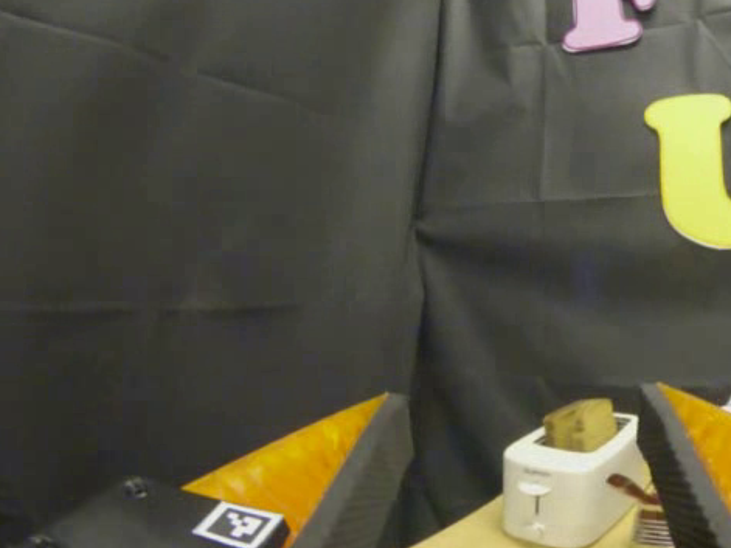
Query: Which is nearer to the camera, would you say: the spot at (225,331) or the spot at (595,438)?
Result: the spot at (595,438)
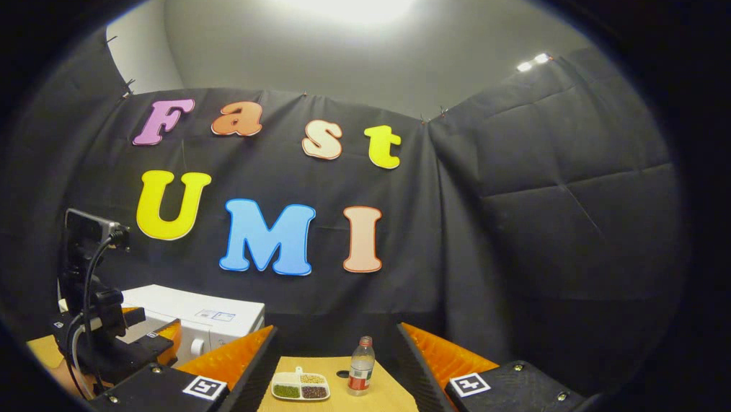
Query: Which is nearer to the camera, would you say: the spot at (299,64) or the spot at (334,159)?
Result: the spot at (334,159)
